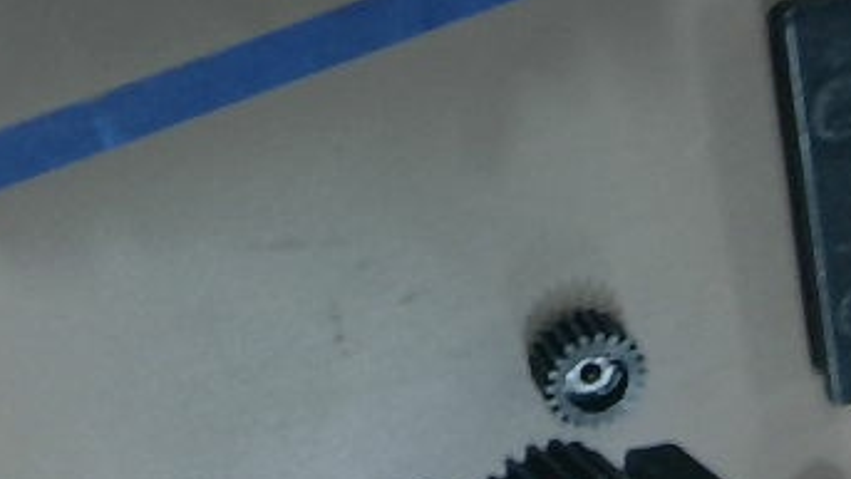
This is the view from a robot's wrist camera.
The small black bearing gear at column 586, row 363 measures 2.0 centimetres across.
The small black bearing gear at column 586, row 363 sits 22.6 centimetres from the camera.
